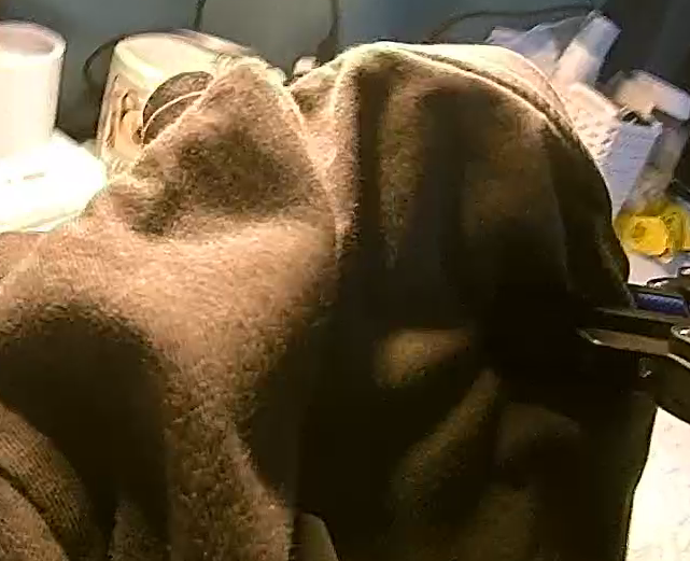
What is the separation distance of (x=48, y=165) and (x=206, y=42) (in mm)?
124

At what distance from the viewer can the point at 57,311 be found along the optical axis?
0.074 m

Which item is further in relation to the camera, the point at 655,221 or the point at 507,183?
the point at 655,221

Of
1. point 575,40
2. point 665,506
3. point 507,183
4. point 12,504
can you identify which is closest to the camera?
point 12,504

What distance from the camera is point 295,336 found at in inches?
3.32

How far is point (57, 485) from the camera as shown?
75 millimetres

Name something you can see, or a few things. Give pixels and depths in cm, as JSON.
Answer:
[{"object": "brown knit garment", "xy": [273, 269], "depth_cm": 8.5}]

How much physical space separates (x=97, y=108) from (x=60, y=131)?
0.027 metres

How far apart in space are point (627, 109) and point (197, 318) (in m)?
0.545

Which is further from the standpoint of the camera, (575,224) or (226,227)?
(575,224)

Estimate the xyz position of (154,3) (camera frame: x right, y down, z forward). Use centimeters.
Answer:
(-10.6, -16.7, 35.8)

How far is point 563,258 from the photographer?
14.6 cm

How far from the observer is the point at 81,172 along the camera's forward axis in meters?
0.336

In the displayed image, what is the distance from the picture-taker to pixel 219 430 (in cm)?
7.3

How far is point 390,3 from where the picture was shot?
0.405 meters

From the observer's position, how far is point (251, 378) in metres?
0.078

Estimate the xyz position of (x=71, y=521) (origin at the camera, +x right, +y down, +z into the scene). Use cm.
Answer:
(-3.3, 3.1, 7.4)

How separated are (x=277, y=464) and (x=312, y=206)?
0.117 feet
